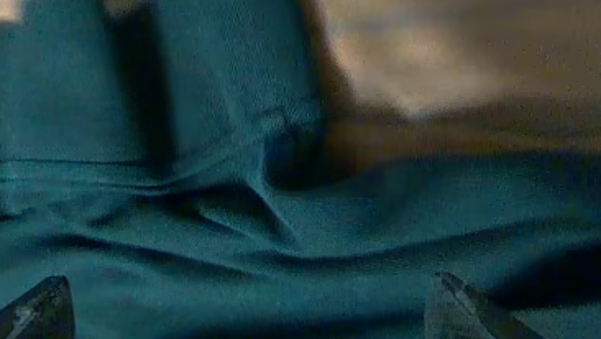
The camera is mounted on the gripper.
camera-to-spot at [99, 165] distance	18.0 cm
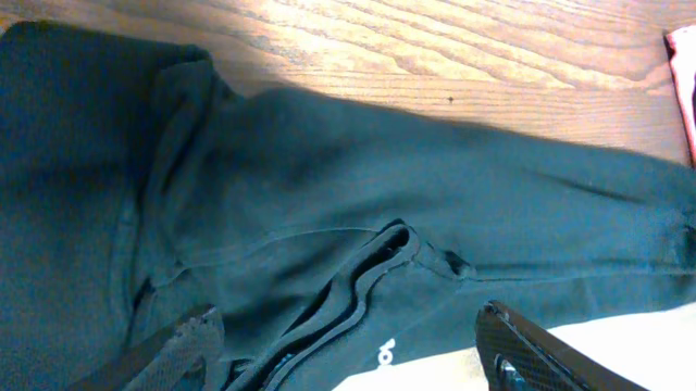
camera-to-spot at [592, 171] distance	35.3 cm
